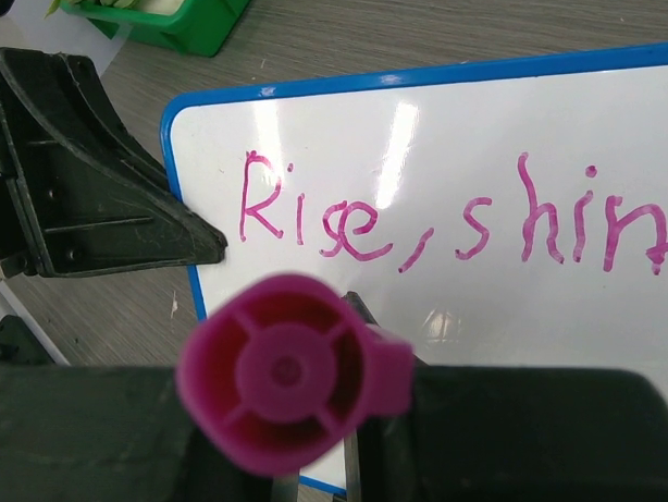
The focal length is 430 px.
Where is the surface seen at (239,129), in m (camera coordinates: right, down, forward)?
(-0.039, -0.051, 0.178)

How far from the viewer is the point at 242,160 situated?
18.2cm

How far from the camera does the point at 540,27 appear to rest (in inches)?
12.03

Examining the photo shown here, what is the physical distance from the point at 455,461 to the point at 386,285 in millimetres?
143

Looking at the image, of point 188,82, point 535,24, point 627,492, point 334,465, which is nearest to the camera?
point 627,492

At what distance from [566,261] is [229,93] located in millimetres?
143

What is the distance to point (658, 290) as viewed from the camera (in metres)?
0.132

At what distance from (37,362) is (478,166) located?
41.3 cm

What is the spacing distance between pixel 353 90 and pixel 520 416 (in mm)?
141

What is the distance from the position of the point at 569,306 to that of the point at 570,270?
1.3 centimetres

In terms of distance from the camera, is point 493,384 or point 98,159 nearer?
point 493,384

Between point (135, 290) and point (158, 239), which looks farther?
point (135, 290)

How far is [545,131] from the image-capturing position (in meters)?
0.132

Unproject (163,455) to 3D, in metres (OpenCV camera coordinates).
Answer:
(-0.012, 0.015, 0.030)

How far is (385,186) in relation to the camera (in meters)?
0.160

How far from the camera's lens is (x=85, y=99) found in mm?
202

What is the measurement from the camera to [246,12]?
0.449 meters

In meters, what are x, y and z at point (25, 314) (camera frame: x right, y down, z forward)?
(-0.311, 0.064, 0.423)

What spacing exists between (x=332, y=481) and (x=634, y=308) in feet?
0.555

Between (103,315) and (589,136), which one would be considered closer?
(589,136)

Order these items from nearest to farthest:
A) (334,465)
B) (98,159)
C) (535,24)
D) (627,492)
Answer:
(627,492), (98,159), (334,465), (535,24)

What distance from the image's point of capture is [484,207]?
0.147 meters

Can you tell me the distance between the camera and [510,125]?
5.34 inches
